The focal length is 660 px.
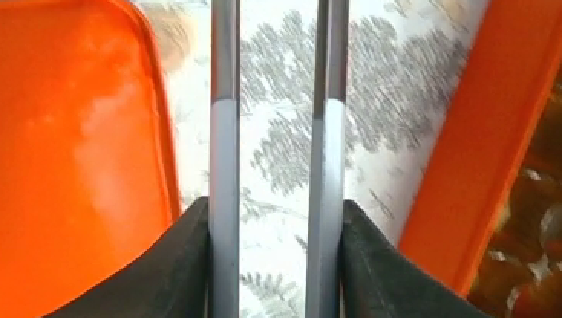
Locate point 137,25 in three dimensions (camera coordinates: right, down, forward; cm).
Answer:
(-6.0, -5.6, 27.2)

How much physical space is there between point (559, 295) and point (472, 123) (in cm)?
11.3

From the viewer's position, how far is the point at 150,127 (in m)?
0.289

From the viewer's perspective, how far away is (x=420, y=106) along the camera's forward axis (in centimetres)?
33.0

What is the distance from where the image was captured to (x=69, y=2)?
0.262 metres

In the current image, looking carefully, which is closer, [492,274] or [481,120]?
[481,120]

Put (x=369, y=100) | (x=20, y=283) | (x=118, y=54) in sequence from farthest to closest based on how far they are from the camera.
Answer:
(x=369, y=100) > (x=20, y=283) > (x=118, y=54)

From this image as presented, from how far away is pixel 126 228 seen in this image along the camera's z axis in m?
0.301

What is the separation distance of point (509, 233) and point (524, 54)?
0.096 m

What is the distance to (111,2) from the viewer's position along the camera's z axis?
26.6 cm

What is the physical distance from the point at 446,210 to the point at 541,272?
0.057m

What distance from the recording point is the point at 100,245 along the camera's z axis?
30.0 cm

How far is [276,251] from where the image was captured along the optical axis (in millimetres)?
333

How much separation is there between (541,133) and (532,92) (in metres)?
0.045

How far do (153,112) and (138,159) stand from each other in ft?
0.074

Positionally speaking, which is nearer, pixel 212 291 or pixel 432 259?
pixel 212 291

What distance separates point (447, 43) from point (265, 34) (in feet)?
0.309

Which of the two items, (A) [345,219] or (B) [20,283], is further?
(B) [20,283]

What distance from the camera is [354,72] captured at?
1.027 feet

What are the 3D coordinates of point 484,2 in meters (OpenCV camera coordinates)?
(0.101, -0.078, 0.322)

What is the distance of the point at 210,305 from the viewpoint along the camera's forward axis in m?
0.112

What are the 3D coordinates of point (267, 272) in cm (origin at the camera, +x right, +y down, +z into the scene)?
(-0.7, 5.7, 33.5)

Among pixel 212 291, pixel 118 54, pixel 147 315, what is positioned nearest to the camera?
pixel 147 315
